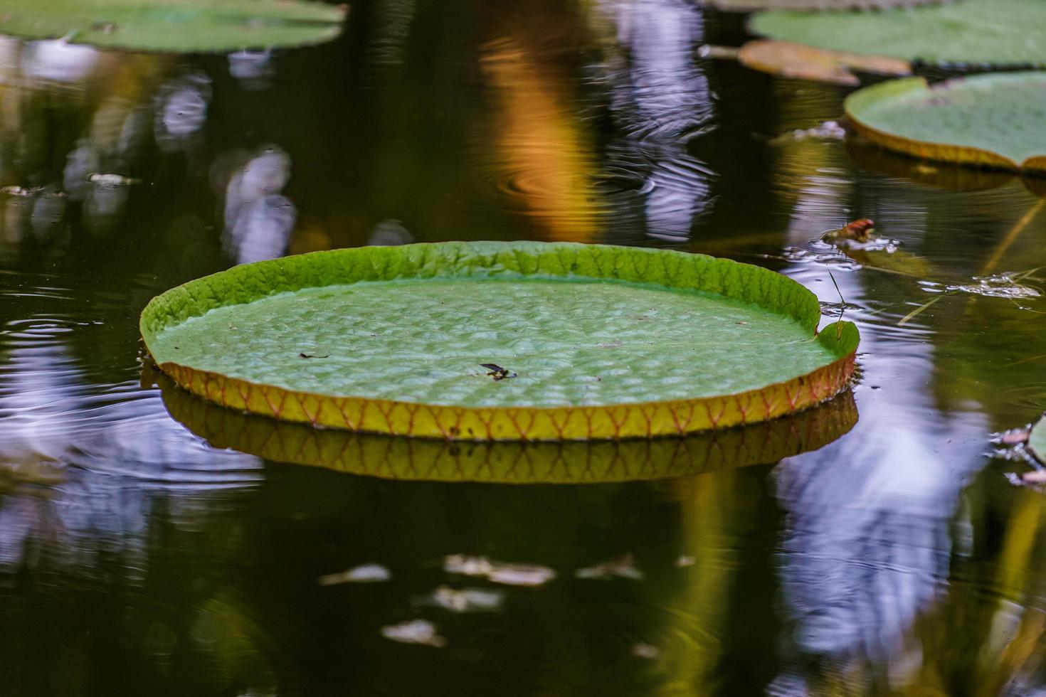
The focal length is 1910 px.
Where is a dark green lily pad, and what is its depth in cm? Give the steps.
Location: (502, 342)
Opposite edges: (146, 336), (852, 347)
Size in pixels = √((852 - 146)² + (347 - 336)²) = 706 px
Real size ≈ 116.4 cm
Distance from the camera = focal length · real size / size in pixels = 1910 · 116.4 / 706 = 314.9 cm
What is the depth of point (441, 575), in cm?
256.9
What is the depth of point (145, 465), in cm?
285.0
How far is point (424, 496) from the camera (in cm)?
276.0
